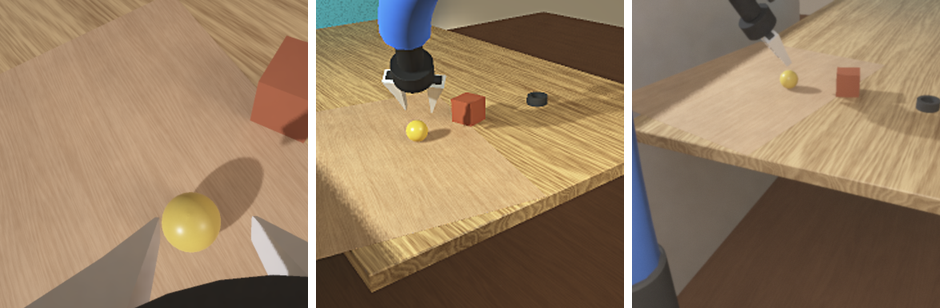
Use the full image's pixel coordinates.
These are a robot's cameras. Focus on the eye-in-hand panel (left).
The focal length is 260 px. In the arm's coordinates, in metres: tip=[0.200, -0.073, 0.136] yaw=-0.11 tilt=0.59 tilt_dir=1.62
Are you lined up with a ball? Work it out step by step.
Ball: at (191, 222)
Going straight down, the gripper lands at: (207, 238)
Gap right in the image ~ -0.010 m
Gap up in the image ~ 0.010 m
Image right, in the arm's axes = (cos(yaw), sin(yaw)) = (cos(-0.11), sin(-0.11)) = (0.994, -0.110)
Image up, in the arm's axes = (-sin(yaw), cos(yaw)) = (0.110, 0.994)
Move = gap right * image right + gap up * image up = -0.010 * (0.994, -0.110) + 0.010 * (0.110, 0.994) = (-0.009, 0.011) m
Target = tip + move = (0.200, -0.073) + (-0.009, 0.011) = (0.191, -0.062) m
Distance to move = sqrt((-0.009)**2 + 0.011**2) = 0.014 m
Lined up (within 0.02 m)? 0.014 < 0.02, so yes
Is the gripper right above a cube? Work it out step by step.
Cube: at (297, 87)
Going straight down, the gripper lands at: (207, 238)
Gap right in the image ~ 0.069 m
Gap up in the image ~ 0.102 m
Image right, in the arm's axes = (cos(yaw), sin(yaw)) = (cos(-0.11), sin(-0.11)) = (0.994, -0.110)
Image up, in the arm's axes = (-sin(yaw), cos(yaw)) = (0.110, 0.994)
Move = gap right * image right + gap up * image up = 0.069 * (0.994, -0.110) + 0.102 * (0.110, 0.994) = (0.080, 0.094) m
Target = tip + move = (0.200, -0.073) + (0.080, 0.094) = (0.280, 0.021) m
Distance to move = sqrt(0.080**2 + 0.094**2) = 0.123 m
Lined up (within 0.02 m)? 0.123 >= 0.02, so no
